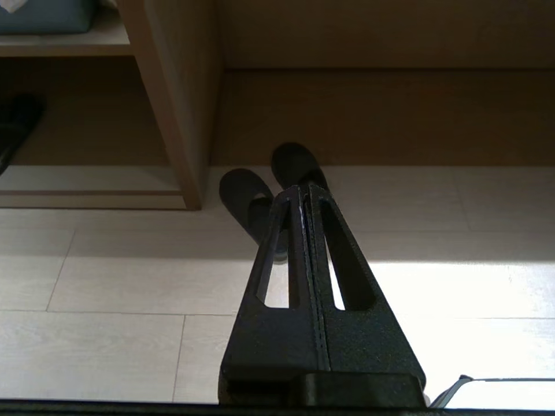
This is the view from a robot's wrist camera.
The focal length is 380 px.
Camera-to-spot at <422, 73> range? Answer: 1.144 meters from the camera.
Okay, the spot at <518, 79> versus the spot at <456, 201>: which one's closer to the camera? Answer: The spot at <456, 201> is closest.
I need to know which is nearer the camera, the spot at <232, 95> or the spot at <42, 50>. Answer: That's the spot at <42, 50>.
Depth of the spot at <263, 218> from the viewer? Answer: Looks like 0.825 meters.
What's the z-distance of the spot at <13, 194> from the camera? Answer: Depth: 0.835 meters.
